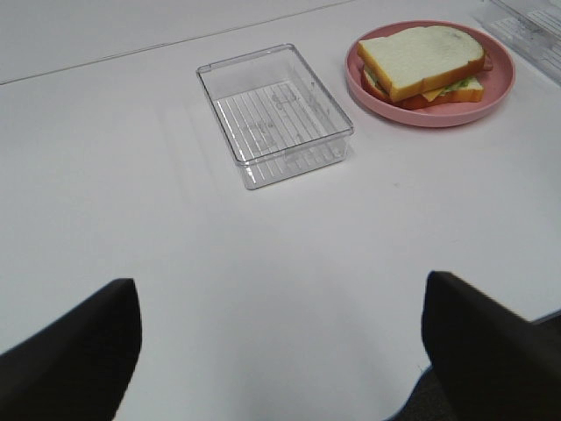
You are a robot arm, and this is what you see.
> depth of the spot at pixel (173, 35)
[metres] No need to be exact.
0.70
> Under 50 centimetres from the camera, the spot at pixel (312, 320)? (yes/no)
yes
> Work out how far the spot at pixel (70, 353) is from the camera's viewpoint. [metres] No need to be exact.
0.08
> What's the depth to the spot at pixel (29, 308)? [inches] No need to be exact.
16
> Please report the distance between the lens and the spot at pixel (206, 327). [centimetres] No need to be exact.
38
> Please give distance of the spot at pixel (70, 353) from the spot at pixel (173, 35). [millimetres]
694
